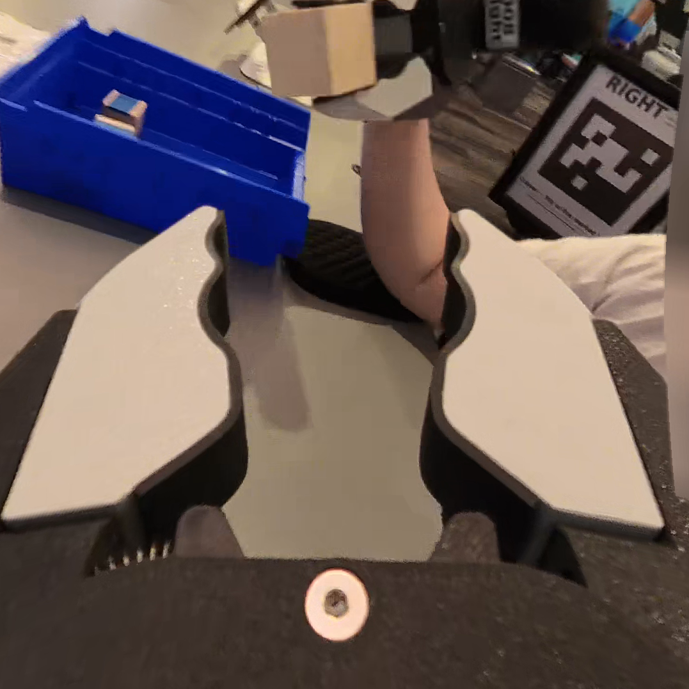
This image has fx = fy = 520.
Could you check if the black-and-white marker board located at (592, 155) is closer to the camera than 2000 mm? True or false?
True
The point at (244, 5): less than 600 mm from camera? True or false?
False
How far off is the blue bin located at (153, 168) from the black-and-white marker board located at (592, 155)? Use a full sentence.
The black-and-white marker board located at (592, 155) and the blue bin located at (153, 168) are 688 mm apart.
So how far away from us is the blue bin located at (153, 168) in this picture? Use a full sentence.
From the lens, the blue bin located at (153, 168) is about 438 mm away.
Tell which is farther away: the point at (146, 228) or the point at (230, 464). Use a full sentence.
Depth comparison of the point at (146, 228) and the point at (230, 464): the farther is the point at (146, 228).
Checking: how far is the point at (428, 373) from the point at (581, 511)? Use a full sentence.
The point at (428, 373) and the point at (581, 511) are 499 mm apart.
